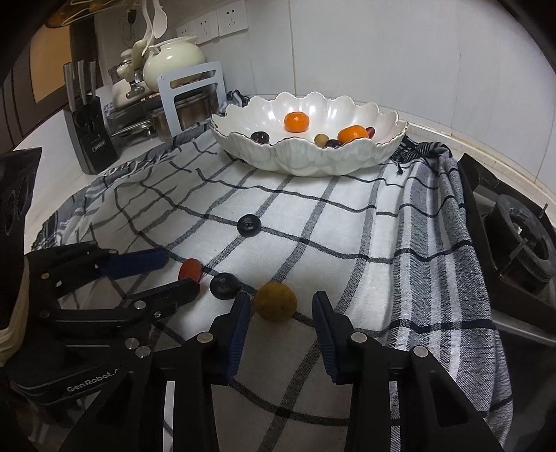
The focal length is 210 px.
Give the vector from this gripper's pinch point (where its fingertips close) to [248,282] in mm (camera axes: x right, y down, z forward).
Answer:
(-26, -3, 33)

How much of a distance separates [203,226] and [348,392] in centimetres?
19.3

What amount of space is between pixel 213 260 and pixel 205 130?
347 mm

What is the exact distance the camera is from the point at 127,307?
0.090 metres

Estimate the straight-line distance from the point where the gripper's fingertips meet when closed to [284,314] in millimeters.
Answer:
10

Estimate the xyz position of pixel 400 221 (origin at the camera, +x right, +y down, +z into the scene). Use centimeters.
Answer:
(11.3, -1.6, 18.1)

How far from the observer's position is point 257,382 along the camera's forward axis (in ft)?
0.360

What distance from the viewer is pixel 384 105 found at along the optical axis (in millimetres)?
324

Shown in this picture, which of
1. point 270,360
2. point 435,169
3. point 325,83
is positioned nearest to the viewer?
point 270,360

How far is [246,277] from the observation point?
16.5 cm

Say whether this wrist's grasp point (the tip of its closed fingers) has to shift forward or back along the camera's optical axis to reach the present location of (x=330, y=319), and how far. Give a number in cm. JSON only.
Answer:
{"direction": "back", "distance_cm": 3.7}

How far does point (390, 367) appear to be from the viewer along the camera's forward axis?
0.061 meters

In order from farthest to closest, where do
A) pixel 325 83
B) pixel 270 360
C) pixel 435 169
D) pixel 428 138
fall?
pixel 325 83, pixel 428 138, pixel 435 169, pixel 270 360

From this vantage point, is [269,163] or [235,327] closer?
[235,327]

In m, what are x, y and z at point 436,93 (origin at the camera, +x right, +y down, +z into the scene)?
(0.287, -0.268, 0.245)

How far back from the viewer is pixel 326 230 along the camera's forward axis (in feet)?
0.634

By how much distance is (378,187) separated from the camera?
8.76 inches

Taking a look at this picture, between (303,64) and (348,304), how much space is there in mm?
456

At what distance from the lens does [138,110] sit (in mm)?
527

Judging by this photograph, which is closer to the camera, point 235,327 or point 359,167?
point 235,327

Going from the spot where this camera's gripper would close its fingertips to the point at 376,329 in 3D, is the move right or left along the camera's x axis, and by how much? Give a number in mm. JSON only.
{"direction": "right", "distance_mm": 63}

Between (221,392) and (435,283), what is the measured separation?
17.0cm

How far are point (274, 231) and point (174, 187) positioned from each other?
0.174 meters

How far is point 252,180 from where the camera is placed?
0.260m

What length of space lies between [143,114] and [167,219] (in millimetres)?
659

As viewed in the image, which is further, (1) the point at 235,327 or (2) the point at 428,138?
(2) the point at 428,138

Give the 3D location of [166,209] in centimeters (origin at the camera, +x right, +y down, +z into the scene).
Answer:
(-14.2, -3.6, 23.5)
